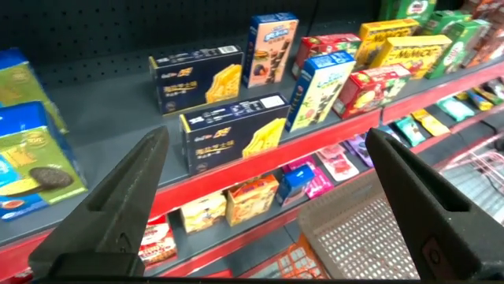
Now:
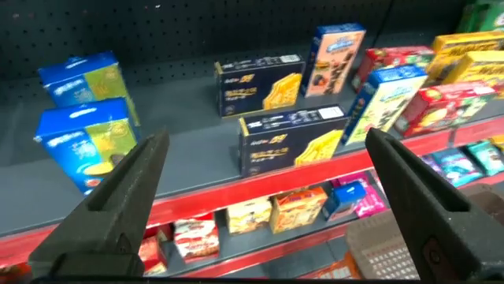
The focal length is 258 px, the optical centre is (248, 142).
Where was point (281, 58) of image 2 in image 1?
[219, 50]
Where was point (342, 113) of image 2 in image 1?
[282, 102]
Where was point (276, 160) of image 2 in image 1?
[223, 154]
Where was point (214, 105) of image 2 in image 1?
[153, 102]
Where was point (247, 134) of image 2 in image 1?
[189, 131]
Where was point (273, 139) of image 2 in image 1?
[217, 133]
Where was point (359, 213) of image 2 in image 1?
[310, 194]
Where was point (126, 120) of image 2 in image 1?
[45, 127]
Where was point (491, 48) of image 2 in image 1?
[405, 34]
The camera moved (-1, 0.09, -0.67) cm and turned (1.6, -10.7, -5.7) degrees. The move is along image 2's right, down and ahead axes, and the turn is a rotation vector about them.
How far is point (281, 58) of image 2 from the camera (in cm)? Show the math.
Same point in image 1: (219, 50)
Lens distortion: small
With the camera's turn undone = (219, 50) rotated by (-1.6, 10.7, 5.7) degrees = (276, 58)
Shift in x = 276 - 281 = -5 px, too small to triangulate
Estimated depth ≈ 49.1 cm
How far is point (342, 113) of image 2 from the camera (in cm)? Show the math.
Same point in image 1: (282, 102)
Lens distortion: small
With the camera's turn undone = (282, 102) rotated by (-1.6, 10.7, 5.7) degrees = (336, 114)
Shift in x = 336 - 342 = -6 px, too small to triangulate
Estimated depth ≈ 38.3 cm
